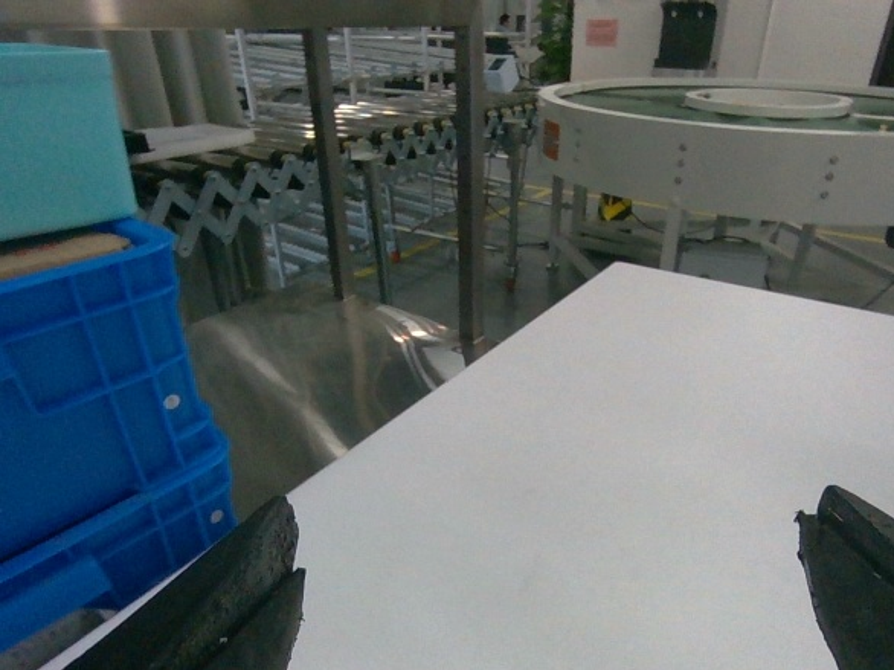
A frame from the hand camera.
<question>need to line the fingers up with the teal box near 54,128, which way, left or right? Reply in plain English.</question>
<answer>In this image, the teal box near 54,128 sits on the gripper's left.</answer>
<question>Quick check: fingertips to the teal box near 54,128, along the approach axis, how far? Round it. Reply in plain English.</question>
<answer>Measured along the approach axis, the fingertips are short of the teal box near 54,128 by 0.32 metres.</answer>
